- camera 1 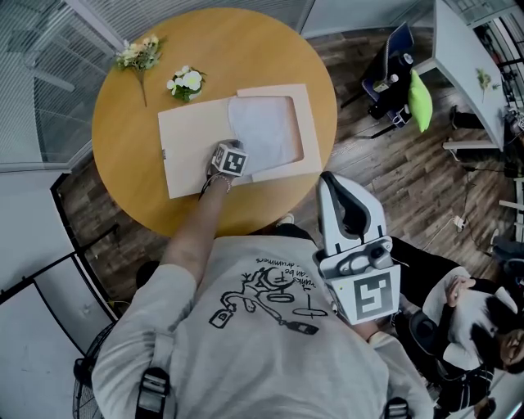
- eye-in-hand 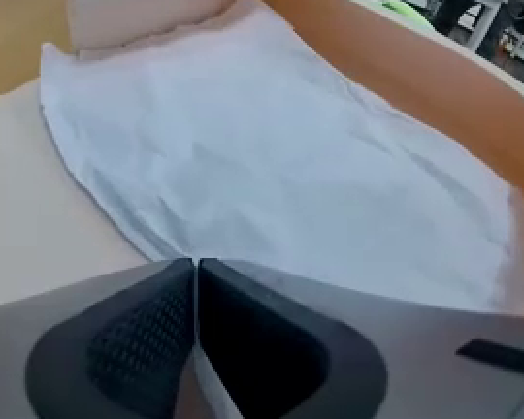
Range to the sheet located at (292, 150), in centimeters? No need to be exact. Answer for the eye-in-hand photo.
14 cm
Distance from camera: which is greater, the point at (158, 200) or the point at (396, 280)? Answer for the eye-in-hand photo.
The point at (396, 280)
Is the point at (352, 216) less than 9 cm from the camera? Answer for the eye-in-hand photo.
No
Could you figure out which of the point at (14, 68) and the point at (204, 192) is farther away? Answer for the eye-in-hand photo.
The point at (14, 68)
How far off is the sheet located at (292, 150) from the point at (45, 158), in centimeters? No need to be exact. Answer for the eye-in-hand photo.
11 cm
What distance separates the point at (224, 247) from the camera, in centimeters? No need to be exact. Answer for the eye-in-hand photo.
12 cm
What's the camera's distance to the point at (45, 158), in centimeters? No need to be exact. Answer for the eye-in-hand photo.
10 cm
